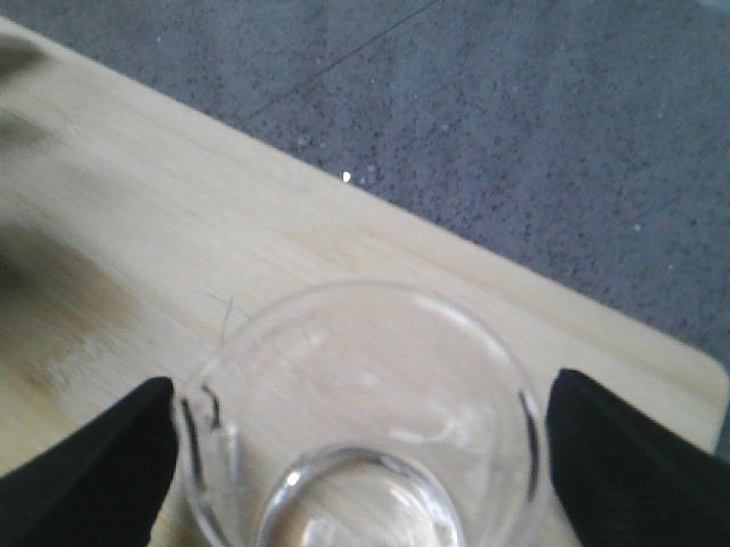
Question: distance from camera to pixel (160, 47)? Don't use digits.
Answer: Thirty-two centimetres.

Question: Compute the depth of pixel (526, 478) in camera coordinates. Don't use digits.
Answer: Thirteen centimetres.

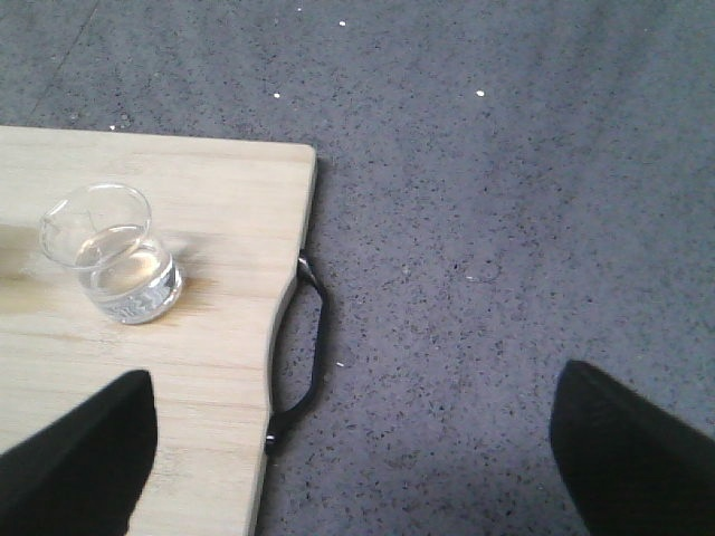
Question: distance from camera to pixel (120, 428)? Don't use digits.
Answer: Ten centimetres.

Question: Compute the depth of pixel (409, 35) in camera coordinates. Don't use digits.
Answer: Forty-six centimetres.

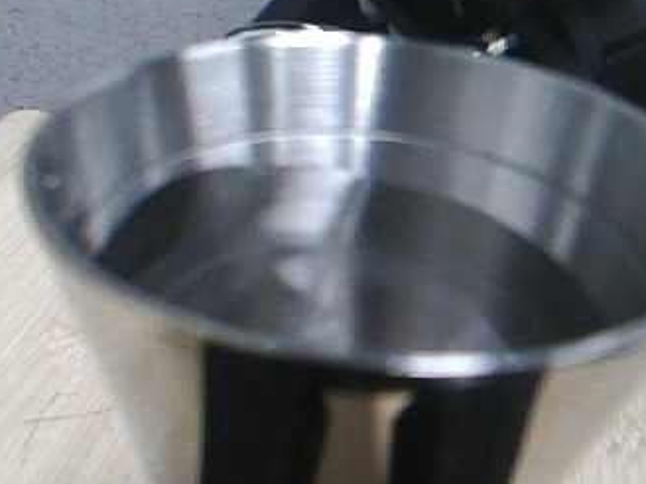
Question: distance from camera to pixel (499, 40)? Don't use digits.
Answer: Twenty-five centimetres.

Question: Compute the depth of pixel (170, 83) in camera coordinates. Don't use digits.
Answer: Eight centimetres.

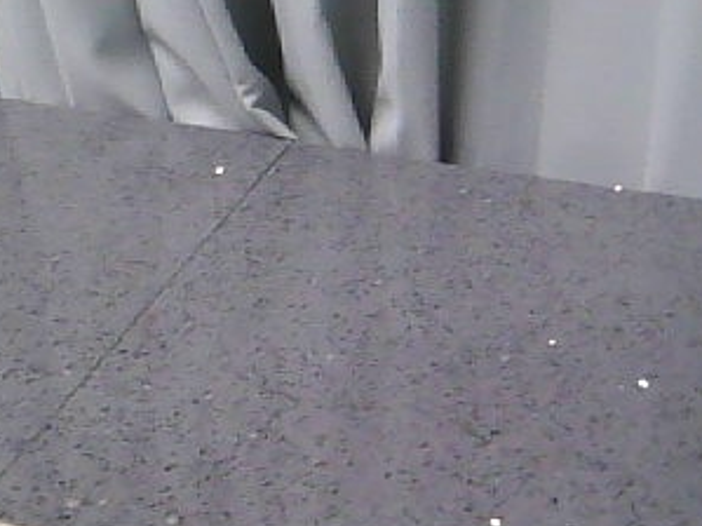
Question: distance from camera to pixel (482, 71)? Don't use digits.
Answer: Sixty-three centimetres.

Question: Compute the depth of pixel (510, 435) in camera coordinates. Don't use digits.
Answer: Forty-four centimetres.

